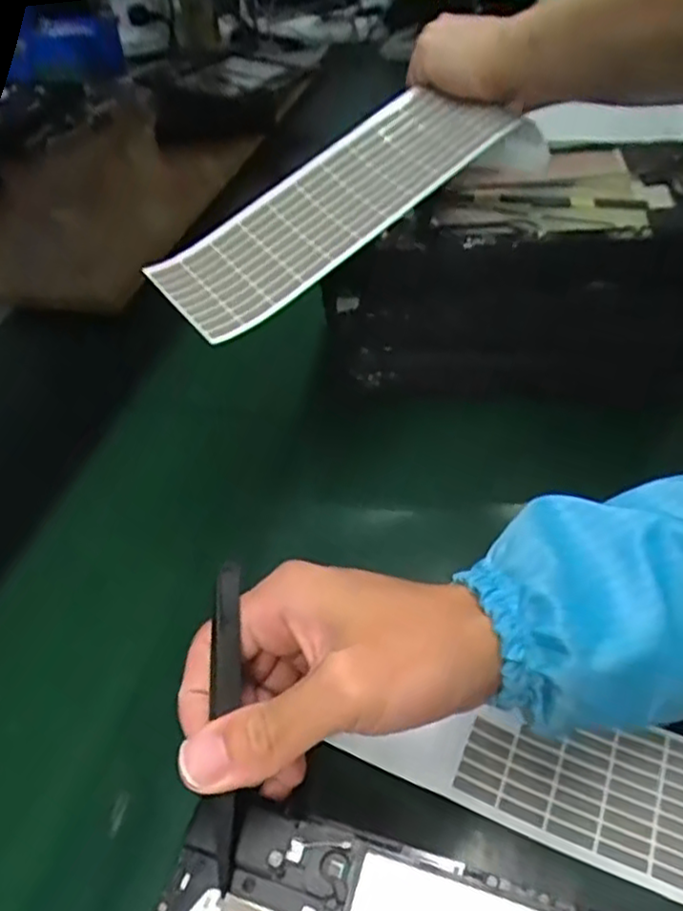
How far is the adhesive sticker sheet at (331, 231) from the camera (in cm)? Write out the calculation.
Opposite edges: (184, 318), (494, 106)
Physical size ≈ 22.0 cm
Size in the image = √((494 - 184)² + (318 - 106)²) = 376 px
Focal length ≈ 690 px
Depth = focal length · physical size / size in the image = 690 · 22.0 / 376 = 40.4 cm
